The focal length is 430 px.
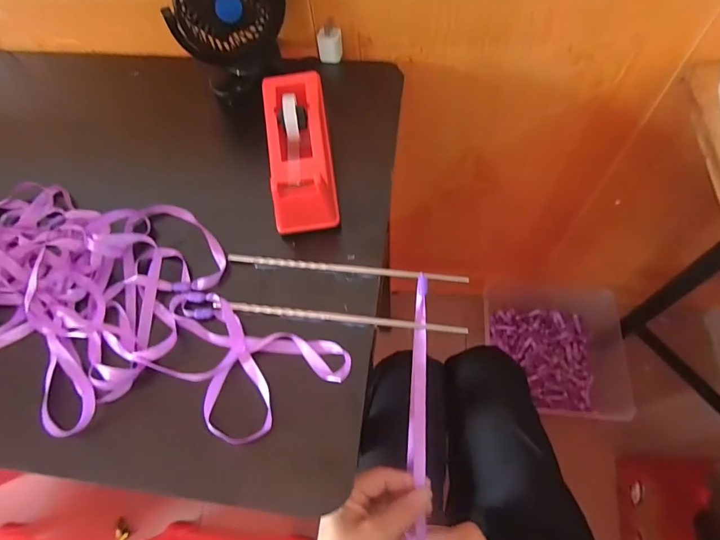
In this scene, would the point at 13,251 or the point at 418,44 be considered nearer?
the point at 13,251

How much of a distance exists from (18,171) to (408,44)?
707mm

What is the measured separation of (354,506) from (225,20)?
0.492 m

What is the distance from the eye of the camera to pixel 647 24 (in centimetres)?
49.4

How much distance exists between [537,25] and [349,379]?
0.487m

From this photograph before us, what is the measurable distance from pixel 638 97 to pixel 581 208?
0.276 m

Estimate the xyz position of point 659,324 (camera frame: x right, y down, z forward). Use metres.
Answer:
(0.836, 0.152, 1.186)

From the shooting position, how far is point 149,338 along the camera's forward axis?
1.248 ft

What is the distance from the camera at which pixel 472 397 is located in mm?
543

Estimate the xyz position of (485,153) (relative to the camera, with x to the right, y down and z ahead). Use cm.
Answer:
(20.8, -19.4, 70.7)

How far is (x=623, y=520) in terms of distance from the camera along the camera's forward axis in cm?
90.3

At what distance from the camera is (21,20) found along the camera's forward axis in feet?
1.955

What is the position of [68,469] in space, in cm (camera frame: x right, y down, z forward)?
(-23.5, 16.0, 34.1)

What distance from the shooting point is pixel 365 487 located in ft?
1.170

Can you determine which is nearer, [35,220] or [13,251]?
[13,251]

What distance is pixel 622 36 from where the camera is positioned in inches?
20.18

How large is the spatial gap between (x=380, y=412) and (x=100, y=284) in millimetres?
357

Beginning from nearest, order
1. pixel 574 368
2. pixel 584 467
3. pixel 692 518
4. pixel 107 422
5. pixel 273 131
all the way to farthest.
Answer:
pixel 107 422 → pixel 273 131 → pixel 692 518 → pixel 584 467 → pixel 574 368

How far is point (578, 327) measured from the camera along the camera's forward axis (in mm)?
1116

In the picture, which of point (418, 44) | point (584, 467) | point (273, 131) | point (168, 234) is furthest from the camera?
point (584, 467)

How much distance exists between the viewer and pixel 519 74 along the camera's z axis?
1.933 feet

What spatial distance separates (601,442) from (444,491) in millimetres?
567

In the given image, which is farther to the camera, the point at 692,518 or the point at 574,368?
the point at 574,368
